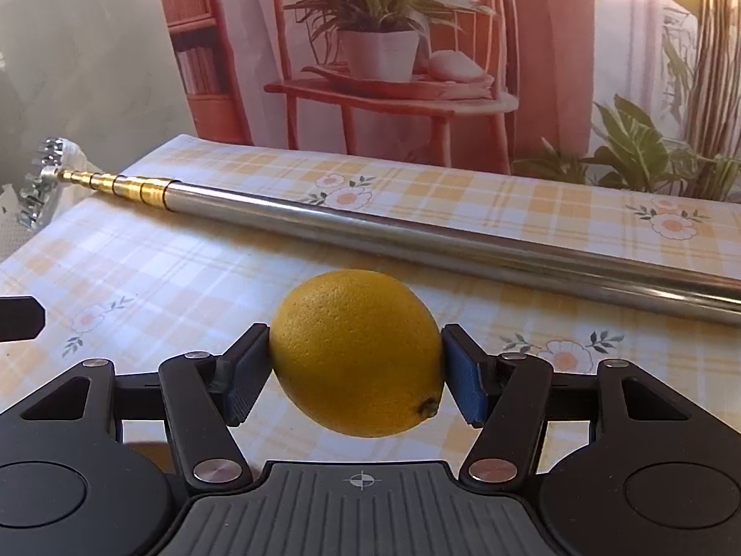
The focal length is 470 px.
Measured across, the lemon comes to four centimetres.
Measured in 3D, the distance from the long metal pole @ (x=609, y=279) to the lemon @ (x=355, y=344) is nineteen centimetres.
